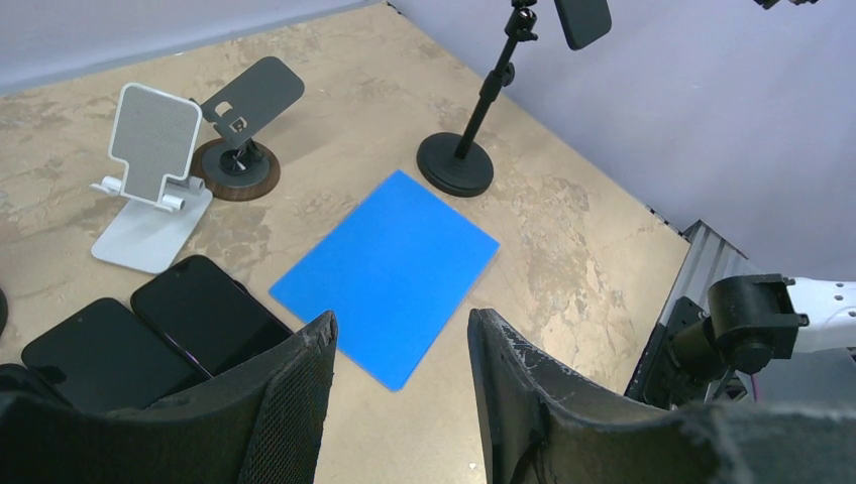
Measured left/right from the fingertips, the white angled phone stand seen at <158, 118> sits 0.227 meters to the left.
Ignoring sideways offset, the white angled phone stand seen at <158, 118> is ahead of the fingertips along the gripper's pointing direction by 0.246 meters.
